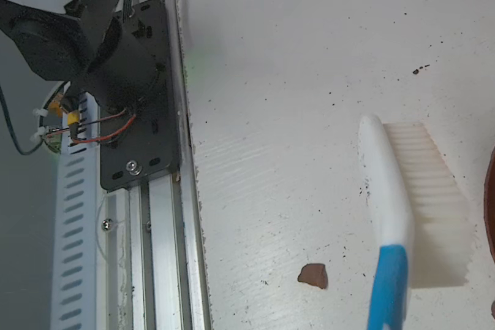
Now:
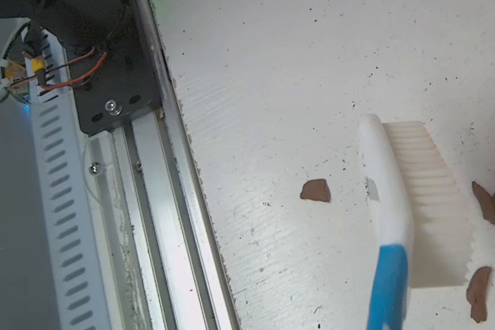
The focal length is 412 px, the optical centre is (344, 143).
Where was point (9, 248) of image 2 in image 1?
[15, 293]
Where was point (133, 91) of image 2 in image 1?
[154, 153]
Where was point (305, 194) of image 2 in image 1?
[303, 277]
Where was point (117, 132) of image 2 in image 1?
[134, 190]
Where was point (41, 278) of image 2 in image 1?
[39, 327]
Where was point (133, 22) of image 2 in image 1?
[164, 88]
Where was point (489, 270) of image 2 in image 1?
out of view
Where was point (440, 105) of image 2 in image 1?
hidden
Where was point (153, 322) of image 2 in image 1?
out of view
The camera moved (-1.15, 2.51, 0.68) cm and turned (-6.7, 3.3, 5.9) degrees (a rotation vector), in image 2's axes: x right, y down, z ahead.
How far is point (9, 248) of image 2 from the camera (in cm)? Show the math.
In image 1: (15, 293)
Lens distortion: small, but non-square pixels can throw off triangulation
Depth ≈ 32.6 cm
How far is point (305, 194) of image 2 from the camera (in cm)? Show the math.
In image 1: (303, 277)
Lens distortion: small, but non-square pixels can throw off triangulation
Depth ≈ 30.3 cm
